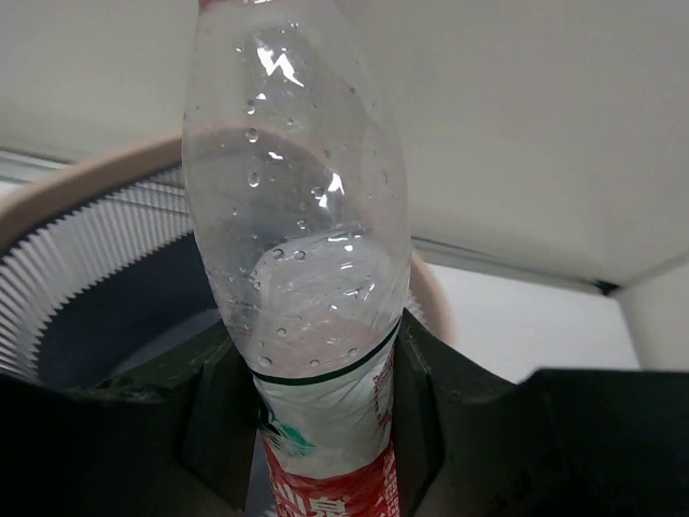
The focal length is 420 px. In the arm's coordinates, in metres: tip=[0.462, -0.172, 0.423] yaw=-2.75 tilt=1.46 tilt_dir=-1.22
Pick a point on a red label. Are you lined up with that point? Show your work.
Red label: pixel (336, 489)
Where the gripper would land if lowered vertically: (213, 460)
Error right in the image: about 0.003 m
Error up in the image: about -0.056 m
Image right, in the arm's axes = (cos(yaw), sin(yaw)) = (cos(-2.75), sin(-2.75)) = (-0.924, -0.382)
Image up, in the arm's axes = (-sin(yaw), cos(yaw)) = (0.382, -0.924)
Move = error right * image right + error up * image up = 0.003 * (-0.924, -0.382) + (-0.056) * (0.382, -0.924) = (-0.024, 0.051) m
New position = tip + move = (0.462, -0.172) + (-0.024, 0.051) = (0.438, -0.121) m
Length of the move = sqrt((-0.024)^2 + 0.051^2) = 0.056 m
Lined up (within 0.02 m)? 0.056 >= 0.02, so no
